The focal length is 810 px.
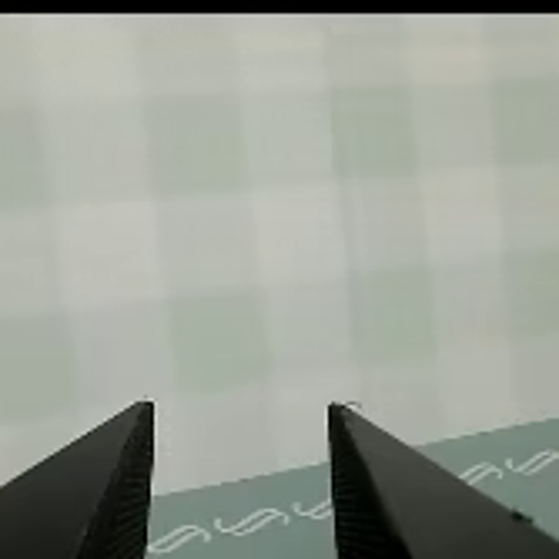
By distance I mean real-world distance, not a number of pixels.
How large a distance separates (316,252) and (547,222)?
0.113m

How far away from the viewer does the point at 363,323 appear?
0.339 metres

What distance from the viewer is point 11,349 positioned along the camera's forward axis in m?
0.292

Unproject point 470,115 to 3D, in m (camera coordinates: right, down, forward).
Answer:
(0.083, -0.071, 0.355)

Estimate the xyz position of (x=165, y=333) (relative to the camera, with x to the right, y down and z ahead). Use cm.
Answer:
(-4.4, 2.1, 31.1)

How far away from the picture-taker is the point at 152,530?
12.16 inches

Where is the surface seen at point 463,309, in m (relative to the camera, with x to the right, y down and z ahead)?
(0.080, 0.013, 0.354)

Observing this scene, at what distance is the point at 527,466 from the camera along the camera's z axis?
0.366m

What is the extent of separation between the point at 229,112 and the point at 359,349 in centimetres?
11.1

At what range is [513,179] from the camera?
362 mm

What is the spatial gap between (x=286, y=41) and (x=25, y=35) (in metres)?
0.101

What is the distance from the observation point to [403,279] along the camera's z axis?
1.130 feet

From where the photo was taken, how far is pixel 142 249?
0.308m

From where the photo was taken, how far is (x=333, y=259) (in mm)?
334

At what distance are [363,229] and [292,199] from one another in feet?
0.109

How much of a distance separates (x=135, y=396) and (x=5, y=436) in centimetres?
5.0

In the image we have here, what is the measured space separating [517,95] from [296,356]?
15.3cm

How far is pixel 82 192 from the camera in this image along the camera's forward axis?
0.300 metres
